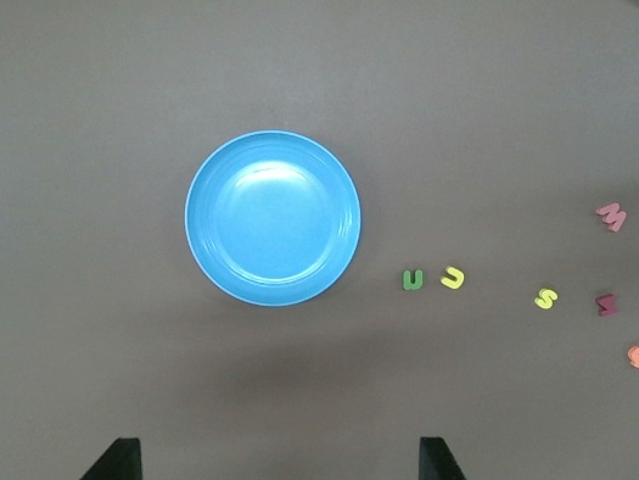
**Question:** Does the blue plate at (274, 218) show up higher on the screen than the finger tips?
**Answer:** Yes.

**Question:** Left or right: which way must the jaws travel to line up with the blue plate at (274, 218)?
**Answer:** For the blue plate at (274, 218), it's left.

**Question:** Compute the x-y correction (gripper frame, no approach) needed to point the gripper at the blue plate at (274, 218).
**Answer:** It's 0.034 metres to the left and 0.087 metres up.

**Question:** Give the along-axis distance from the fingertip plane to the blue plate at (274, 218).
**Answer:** 0.395 metres.

